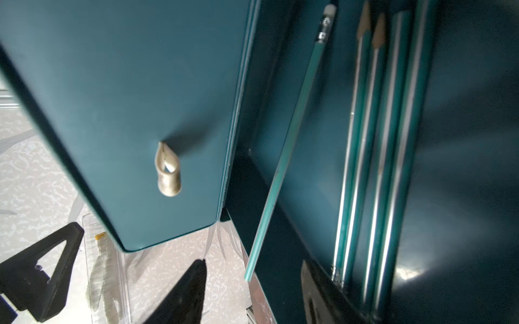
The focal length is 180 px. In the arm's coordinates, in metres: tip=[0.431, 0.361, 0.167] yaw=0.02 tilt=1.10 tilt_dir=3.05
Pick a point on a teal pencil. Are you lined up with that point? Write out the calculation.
Teal pencil: pixel (328, 15)
Spot straight below the gripper: (351, 222)
Error right in the image ≈ -0.036 m
Error up in the image ≈ 0.121 m
Image right, in the arm's axes = (cos(yaw), sin(yaw)) = (cos(0.02), sin(0.02)) = (1.000, 0.020)
Image up, in the arm's axes = (-sin(yaw), cos(yaw)) = (-0.020, 1.000)
Move = error right × image right + error up × image up = -0.036 × (1.000, 0.020) + 0.121 × (-0.020, 1.000) = (-0.038, 0.120) m
Goal = tip + move = (0.431, 0.361) + (-0.038, 0.120) = (0.393, 0.481) m
Distance to move = √((-0.038)² + 0.120²) = 0.126 m
Lined up (within 0.02 m)? 0.126 ≥ 0.02, so no
